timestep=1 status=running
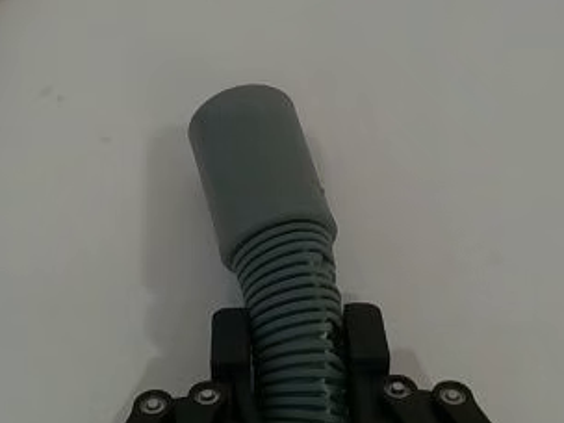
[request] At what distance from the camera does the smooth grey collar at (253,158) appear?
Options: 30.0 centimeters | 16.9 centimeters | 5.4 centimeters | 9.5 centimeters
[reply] 16.9 centimeters
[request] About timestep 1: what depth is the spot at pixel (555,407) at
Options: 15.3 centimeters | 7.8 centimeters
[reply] 15.3 centimeters
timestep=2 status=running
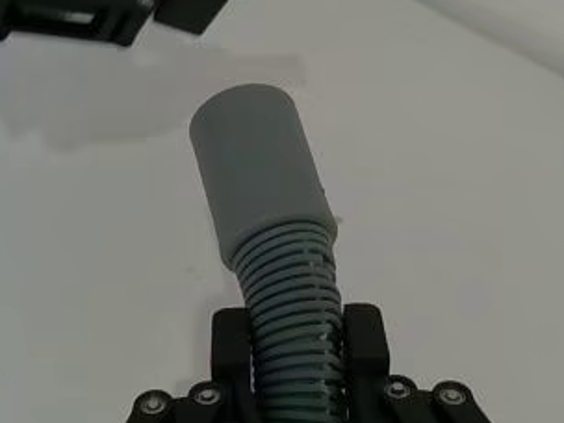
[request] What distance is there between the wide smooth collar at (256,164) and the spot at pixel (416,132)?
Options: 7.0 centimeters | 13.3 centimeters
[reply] 13.3 centimeters
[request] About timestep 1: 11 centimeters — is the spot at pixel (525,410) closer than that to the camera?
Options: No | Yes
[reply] No
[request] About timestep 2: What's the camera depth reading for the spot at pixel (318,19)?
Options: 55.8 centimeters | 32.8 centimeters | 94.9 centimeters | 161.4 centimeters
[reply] 32.8 centimeters
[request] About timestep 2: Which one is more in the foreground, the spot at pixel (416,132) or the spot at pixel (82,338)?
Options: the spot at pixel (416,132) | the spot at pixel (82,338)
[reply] the spot at pixel (82,338)
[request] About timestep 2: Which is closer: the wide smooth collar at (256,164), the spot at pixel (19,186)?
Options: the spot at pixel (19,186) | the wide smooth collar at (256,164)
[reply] the wide smooth collar at (256,164)
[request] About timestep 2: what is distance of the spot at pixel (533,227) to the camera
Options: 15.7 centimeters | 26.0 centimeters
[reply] 26.0 centimeters
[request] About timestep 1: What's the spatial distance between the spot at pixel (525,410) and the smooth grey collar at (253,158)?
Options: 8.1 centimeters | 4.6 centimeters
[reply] 8.1 centimeters
